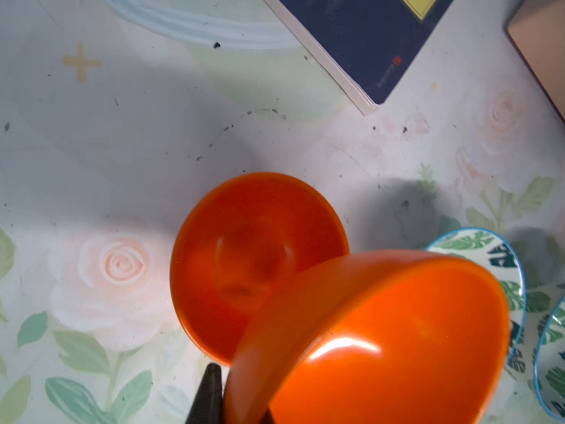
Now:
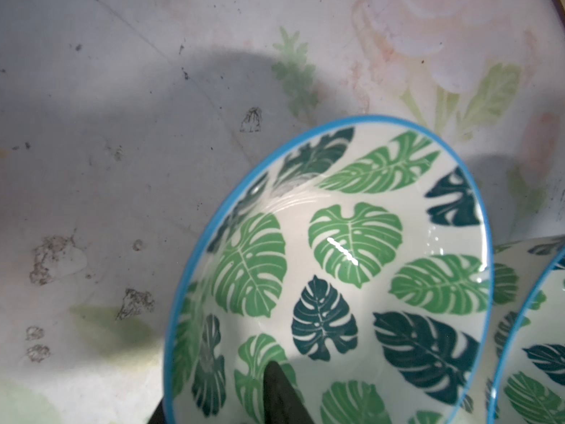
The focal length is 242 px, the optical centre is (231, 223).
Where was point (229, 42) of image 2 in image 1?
[398, 171]
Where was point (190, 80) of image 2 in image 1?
[380, 188]
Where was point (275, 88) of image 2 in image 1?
[416, 191]
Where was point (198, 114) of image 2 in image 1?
[381, 203]
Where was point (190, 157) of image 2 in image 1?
[375, 222]
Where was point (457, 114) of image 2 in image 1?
[512, 203]
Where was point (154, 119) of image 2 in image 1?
[364, 205]
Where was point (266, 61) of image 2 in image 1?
[413, 179]
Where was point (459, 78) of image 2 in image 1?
[514, 184]
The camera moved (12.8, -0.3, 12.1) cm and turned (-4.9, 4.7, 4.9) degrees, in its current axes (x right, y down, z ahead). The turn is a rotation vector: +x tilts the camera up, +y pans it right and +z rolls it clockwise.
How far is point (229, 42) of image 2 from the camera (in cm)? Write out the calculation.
Match in image 1: (398, 171)
Lens distortion: small, but non-square pixels can throw off triangulation
Depth ≈ 10.1 cm
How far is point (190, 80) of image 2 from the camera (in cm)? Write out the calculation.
Match in image 1: (380, 188)
Lens distortion: small, but non-square pixels can throw off triangulation
Depth ≈ 9.9 cm
